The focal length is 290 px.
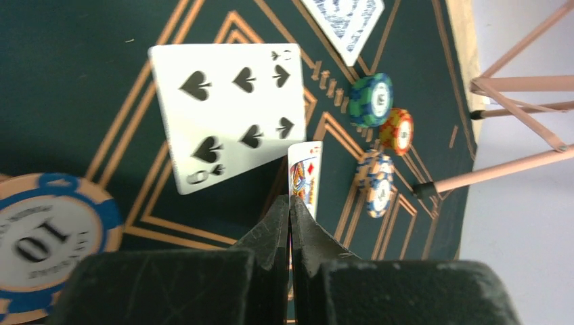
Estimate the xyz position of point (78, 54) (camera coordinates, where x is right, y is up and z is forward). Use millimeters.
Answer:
(-70, 37, 96)

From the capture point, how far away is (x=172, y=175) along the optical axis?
0.418ft

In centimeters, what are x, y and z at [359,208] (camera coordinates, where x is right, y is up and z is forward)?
(6.1, -3.8, 26.8)

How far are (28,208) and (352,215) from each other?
0.733ft

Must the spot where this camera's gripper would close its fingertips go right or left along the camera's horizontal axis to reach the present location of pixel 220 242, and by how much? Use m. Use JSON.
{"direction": "left", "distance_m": 0.036}

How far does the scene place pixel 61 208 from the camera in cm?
8.5

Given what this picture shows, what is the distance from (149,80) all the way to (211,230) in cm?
7.5

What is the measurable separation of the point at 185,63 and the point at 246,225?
0.089 metres

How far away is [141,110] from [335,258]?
91 millimetres

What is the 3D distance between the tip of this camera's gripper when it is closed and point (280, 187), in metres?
0.037

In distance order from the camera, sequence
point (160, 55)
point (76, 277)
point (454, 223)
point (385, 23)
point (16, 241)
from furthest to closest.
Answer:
1. point (454, 223)
2. point (385, 23)
3. point (160, 55)
4. point (16, 241)
5. point (76, 277)

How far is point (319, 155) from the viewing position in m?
0.205

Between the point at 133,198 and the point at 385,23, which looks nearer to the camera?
the point at 133,198

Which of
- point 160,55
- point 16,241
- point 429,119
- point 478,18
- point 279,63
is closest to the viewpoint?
point 16,241

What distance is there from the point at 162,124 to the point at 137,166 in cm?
2.0

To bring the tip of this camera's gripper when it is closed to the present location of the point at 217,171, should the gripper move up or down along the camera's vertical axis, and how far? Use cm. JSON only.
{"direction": "up", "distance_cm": 2.4}

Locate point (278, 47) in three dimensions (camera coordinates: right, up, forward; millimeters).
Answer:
(-8, 65, 162)

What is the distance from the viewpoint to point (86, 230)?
0.090 m

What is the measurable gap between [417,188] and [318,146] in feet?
0.732

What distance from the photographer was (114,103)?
106 mm

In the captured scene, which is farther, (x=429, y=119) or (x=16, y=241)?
(x=429, y=119)

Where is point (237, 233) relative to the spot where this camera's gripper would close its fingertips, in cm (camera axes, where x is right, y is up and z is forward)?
(-2.8, -1.1, 1.3)

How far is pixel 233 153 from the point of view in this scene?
0.150m

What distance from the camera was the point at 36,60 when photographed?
0.289ft

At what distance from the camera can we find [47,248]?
0.083 metres

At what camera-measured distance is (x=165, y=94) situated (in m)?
0.119

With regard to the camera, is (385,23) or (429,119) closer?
(385,23)
